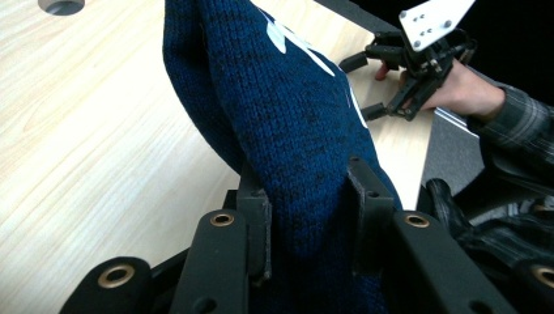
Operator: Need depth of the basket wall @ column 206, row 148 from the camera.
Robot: I don't see the basket wall anywhere in the frame.
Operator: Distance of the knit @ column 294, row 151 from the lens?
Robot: About 0.084 m.
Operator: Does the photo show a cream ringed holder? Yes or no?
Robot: no
